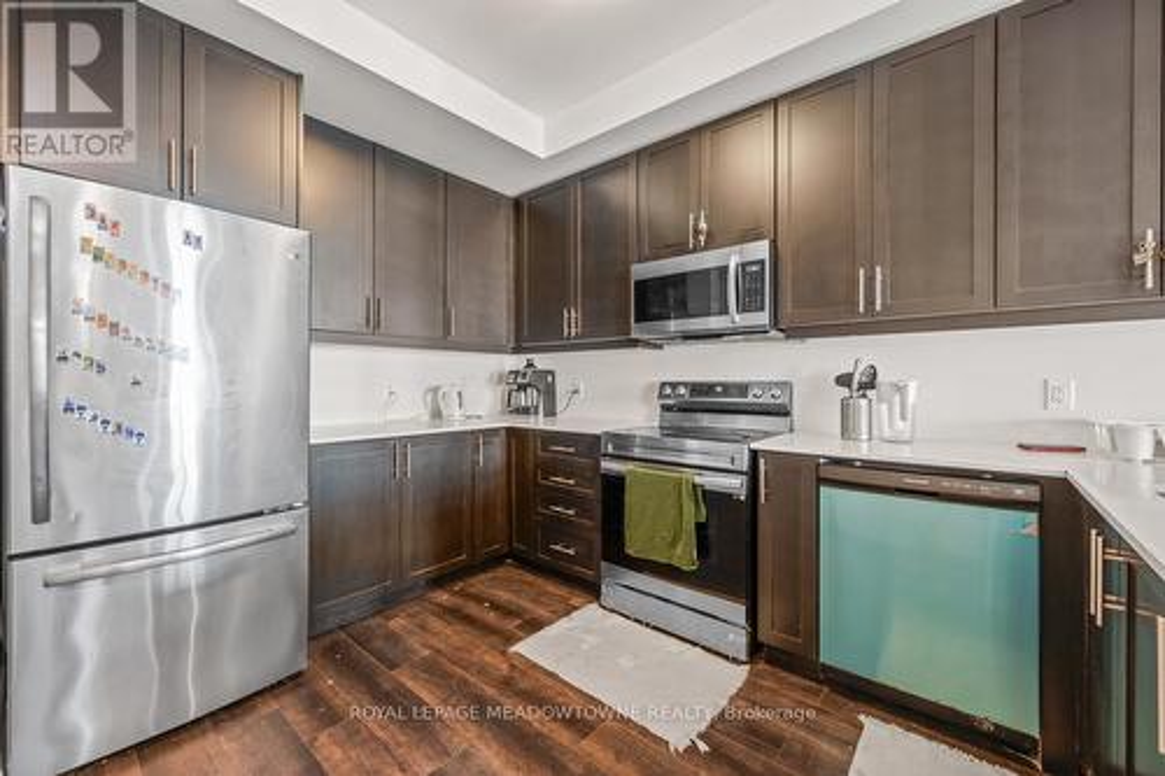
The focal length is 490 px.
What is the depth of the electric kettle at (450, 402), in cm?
332.3
